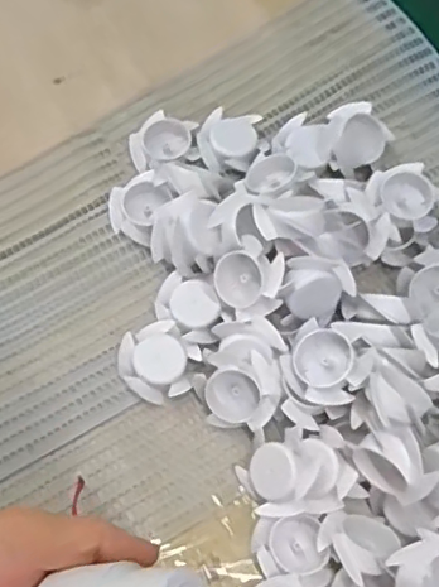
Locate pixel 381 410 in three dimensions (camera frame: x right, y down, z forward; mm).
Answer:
(71, 53, 319)

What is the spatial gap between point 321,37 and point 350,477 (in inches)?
10.78

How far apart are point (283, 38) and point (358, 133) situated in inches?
3.56

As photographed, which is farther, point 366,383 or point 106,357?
point 106,357

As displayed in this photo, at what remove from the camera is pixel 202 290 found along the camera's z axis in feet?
1.229

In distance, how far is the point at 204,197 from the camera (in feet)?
1.247

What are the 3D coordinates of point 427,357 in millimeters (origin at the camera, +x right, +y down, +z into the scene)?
(99, 32, 353)

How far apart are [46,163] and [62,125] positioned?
0.087ft

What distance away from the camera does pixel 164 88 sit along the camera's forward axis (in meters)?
0.443

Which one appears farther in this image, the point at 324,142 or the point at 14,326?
the point at 324,142

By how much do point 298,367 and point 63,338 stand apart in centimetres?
12.2

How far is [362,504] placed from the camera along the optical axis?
0.342 meters

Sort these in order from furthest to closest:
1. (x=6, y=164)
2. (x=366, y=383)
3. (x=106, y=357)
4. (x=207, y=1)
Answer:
(x=207, y=1) → (x=6, y=164) → (x=106, y=357) → (x=366, y=383)

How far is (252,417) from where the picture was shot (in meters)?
0.343

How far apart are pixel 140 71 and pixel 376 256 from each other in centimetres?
18.5

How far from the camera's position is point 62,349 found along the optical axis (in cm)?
36.7

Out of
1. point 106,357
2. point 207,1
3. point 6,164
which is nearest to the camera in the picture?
point 106,357

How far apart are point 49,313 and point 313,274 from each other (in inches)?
5.46

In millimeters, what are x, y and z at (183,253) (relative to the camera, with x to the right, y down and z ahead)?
(-19, -20, 363)

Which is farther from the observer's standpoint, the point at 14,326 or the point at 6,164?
the point at 6,164

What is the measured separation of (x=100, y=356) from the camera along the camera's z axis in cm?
36.7

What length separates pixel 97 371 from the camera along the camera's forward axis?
363mm

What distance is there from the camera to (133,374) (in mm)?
353
